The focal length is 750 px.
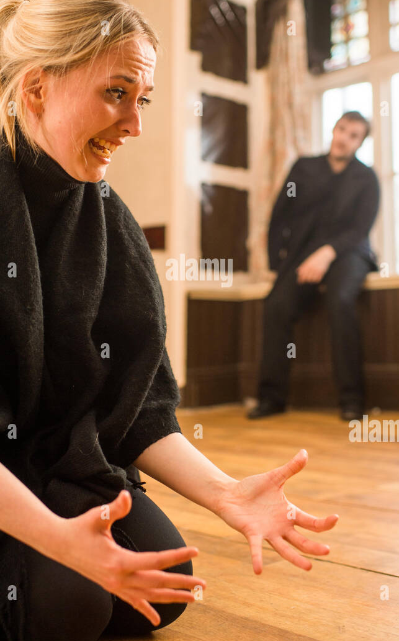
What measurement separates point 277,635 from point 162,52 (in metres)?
0.86

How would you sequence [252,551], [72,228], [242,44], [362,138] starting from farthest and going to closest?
[242,44], [362,138], [72,228], [252,551]

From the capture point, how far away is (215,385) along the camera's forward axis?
425cm

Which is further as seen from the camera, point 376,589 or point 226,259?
point 226,259

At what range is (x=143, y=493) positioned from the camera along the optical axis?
1.15m

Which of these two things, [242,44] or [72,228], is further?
[242,44]

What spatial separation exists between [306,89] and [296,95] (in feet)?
0.76

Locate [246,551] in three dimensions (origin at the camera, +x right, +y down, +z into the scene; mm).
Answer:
(91, 448, 1459)

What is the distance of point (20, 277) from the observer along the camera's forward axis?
0.92m

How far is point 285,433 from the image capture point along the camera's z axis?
310 cm

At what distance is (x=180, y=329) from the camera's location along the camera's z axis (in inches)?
160

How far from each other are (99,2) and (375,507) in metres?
1.31

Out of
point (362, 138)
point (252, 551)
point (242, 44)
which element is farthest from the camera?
point (242, 44)

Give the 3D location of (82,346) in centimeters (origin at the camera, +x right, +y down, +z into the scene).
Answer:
(-16, 4, 101)

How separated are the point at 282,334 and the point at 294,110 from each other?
164 cm

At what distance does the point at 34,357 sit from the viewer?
3.04ft

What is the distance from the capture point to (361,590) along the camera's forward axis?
121cm

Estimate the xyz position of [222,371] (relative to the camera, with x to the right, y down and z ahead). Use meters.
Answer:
(0.13, 0.29, 4.30)

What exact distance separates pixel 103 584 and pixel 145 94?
0.63 meters

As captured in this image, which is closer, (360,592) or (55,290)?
(55,290)

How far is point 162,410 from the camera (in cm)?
110

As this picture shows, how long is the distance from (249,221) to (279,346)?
3.82 ft

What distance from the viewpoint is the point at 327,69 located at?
4773 mm
